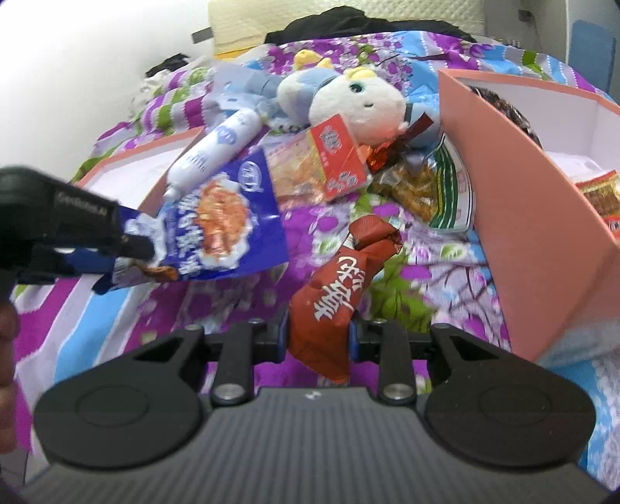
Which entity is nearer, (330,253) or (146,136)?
(330,253)

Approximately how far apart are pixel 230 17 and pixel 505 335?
213.9 cm

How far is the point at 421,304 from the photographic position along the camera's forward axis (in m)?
0.176

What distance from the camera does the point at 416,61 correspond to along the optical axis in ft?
1.719

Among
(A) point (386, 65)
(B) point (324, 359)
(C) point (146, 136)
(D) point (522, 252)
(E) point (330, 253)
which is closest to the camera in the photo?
(B) point (324, 359)

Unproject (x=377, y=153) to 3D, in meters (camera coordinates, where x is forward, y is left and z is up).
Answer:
(0.313, -0.071, 0.099)

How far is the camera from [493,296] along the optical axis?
0.187 metres

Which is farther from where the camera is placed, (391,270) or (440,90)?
(440,90)

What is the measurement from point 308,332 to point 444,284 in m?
0.135

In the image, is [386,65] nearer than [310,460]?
No

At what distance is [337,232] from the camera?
268 millimetres

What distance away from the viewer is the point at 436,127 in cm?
33.3

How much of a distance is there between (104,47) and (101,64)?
123mm

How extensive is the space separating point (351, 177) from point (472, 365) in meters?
0.258

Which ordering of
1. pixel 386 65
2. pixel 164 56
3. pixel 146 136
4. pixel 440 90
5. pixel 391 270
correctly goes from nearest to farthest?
pixel 391 270 < pixel 440 90 < pixel 386 65 < pixel 146 136 < pixel 164 56

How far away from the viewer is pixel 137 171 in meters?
0.495

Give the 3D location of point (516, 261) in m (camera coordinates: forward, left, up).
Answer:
(0.156, -0.133, -0.014)

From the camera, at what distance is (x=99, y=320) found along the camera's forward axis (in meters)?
0.223

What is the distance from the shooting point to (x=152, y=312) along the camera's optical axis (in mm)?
227

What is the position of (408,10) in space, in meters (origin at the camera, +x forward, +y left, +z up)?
(1.307, -0.586, 1.448)

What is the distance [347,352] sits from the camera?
117 millimetres

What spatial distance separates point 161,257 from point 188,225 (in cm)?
3.4

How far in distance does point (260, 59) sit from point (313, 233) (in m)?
0.566
